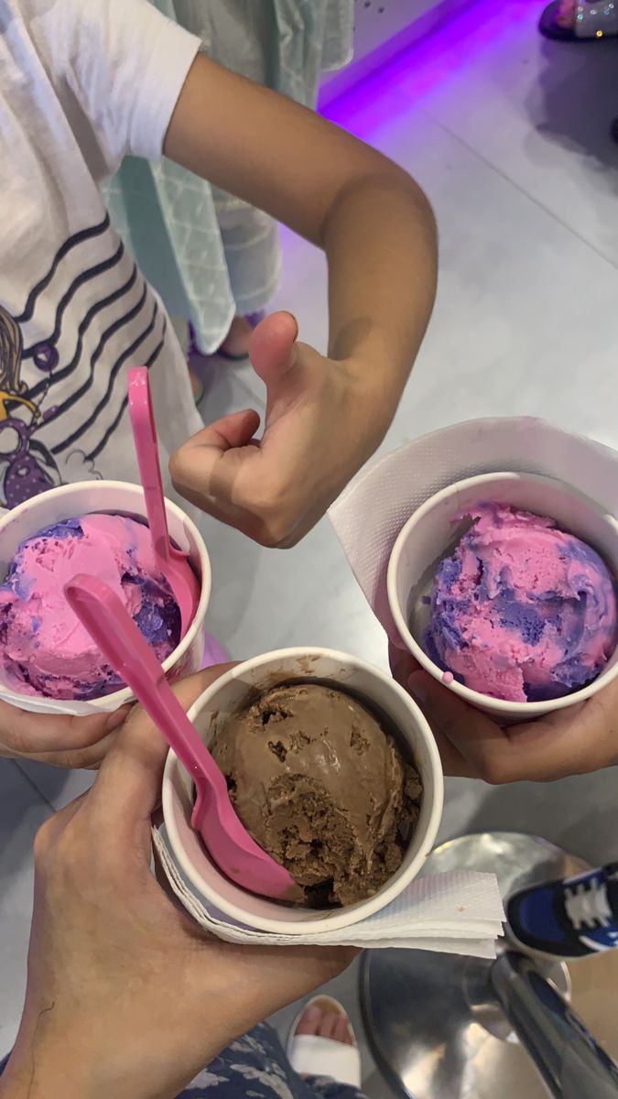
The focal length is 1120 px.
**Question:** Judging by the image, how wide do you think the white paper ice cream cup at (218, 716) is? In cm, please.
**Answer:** 9 centimeters

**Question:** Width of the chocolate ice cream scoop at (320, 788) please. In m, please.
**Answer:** 0.07 meters

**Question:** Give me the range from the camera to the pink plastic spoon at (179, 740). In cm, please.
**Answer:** 33 centimeters

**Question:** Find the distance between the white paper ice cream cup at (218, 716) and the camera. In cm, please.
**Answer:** 37 centimeters

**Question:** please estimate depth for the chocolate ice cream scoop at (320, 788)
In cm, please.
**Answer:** 35 centimeters

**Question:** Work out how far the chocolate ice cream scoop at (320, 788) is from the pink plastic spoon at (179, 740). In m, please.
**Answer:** 0.05 meters

